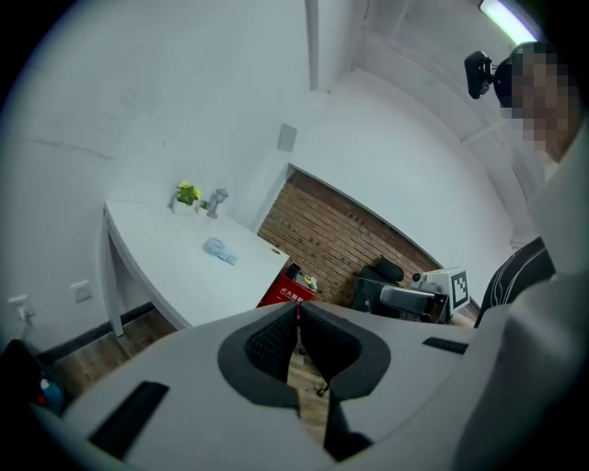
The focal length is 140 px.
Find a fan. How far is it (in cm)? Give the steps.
Location: (220, 251)
Opposite edges: (204, 242), (236, 258)
Span in pixels = √((236 − 204)² + (258 − 242)²) = 36 px
True span ≈ 12.2 cm
Depth = focal length × true span ÷ span in pixels = 140 × 12.2 ÷ 36 = 47.4 cm
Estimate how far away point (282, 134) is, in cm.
101.5
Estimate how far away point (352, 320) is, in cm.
6.5
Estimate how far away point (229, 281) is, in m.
0.373
